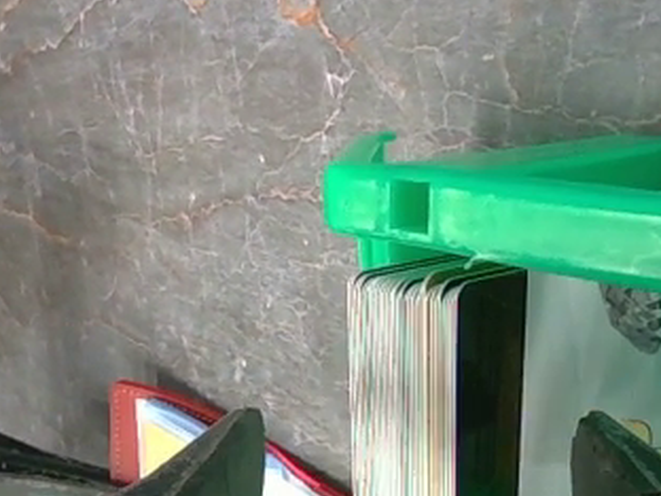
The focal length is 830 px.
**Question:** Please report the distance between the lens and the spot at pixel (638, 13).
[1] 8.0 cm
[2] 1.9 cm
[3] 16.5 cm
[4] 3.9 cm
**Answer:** [3]

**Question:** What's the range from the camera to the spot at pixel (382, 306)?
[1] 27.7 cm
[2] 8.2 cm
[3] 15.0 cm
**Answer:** [3]

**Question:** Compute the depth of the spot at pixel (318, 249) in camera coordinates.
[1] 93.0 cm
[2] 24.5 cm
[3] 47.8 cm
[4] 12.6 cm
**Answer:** [2]

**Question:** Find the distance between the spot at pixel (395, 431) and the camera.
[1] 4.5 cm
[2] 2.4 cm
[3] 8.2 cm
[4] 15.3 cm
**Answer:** [4]

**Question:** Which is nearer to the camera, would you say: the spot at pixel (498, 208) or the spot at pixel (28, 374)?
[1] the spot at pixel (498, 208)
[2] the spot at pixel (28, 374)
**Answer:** [1]

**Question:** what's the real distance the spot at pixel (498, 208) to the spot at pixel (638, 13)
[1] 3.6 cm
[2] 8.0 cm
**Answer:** [2]

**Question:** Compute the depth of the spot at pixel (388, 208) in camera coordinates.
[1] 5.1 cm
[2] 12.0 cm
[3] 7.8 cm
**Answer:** [2]

